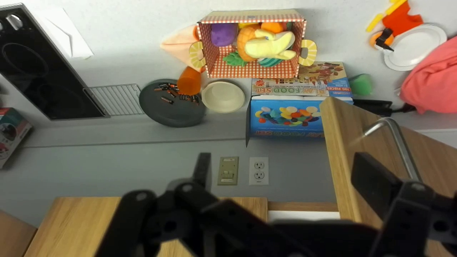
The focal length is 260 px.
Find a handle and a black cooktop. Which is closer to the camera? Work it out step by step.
Handle: pixel (308, 44), depth ≈ 67.7 cm
Black cooktop: pixel (35, 68), depth ≈ 94.8 cm
Compare the depths: 67.7 < 94.8
Answer: handle
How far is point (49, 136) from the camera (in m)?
1.231
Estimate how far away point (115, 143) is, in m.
1.135
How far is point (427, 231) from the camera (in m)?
0.083
